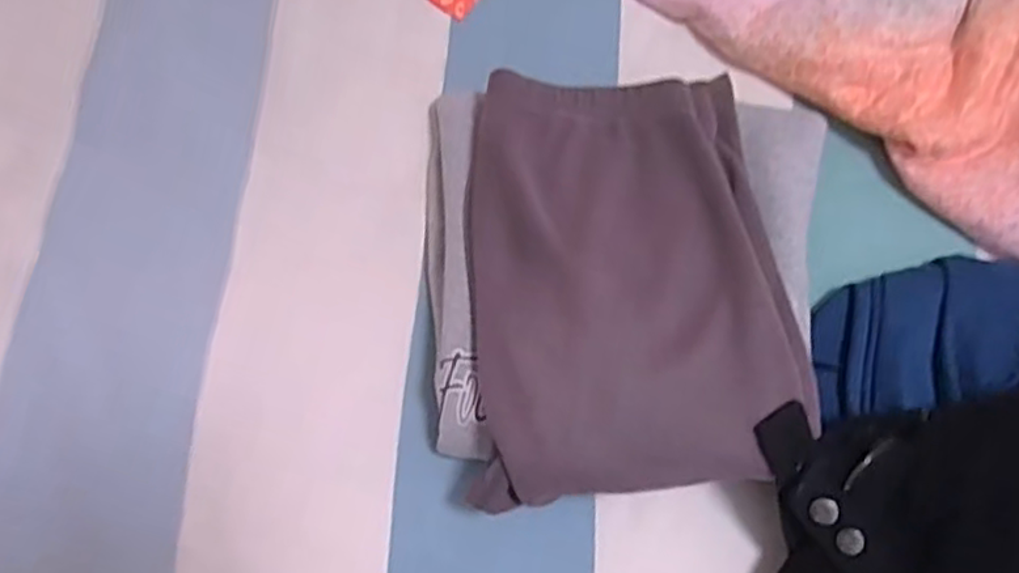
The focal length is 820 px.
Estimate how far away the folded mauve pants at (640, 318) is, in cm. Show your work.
Edge pixels: (646, 82), (646, 490)
Physical size ≈ 28.6 cm
Size in pixels = 490 - 82 = 408 px
Depth = focal length * physical size / size in pixels = 820 * 28.6 / 408 = 57.5 cm
